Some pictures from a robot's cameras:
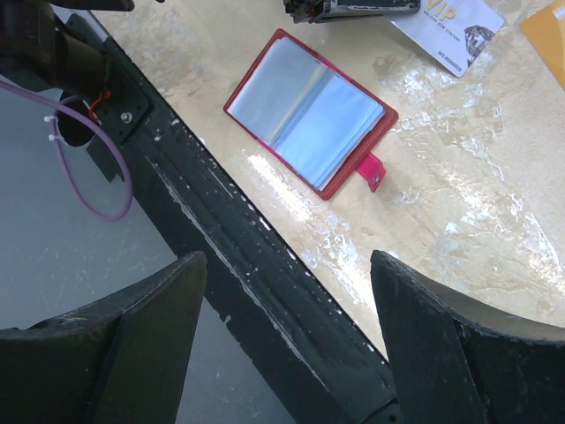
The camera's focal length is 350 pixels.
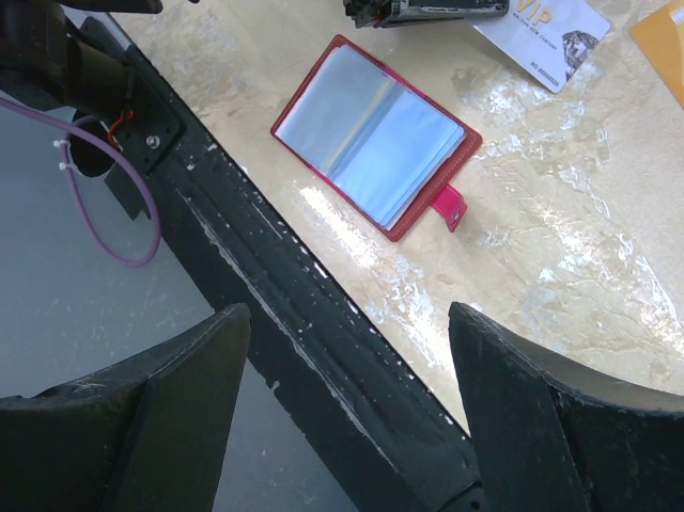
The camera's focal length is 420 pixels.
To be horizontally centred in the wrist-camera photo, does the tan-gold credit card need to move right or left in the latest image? Left
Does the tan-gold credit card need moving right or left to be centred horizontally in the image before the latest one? Left
